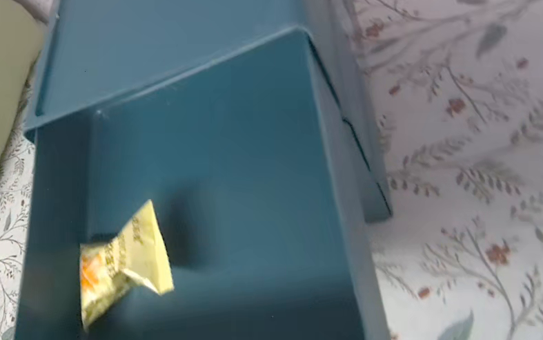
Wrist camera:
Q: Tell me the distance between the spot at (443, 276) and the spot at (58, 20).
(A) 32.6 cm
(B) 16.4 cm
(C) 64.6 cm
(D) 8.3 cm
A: A
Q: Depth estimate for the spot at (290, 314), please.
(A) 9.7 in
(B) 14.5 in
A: A
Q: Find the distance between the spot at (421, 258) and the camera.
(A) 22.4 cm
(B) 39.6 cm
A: B
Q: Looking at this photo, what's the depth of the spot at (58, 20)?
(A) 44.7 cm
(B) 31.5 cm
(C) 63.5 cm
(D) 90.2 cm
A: B
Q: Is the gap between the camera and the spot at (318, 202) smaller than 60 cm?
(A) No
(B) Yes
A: B
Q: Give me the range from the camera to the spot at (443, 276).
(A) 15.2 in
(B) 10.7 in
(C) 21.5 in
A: A
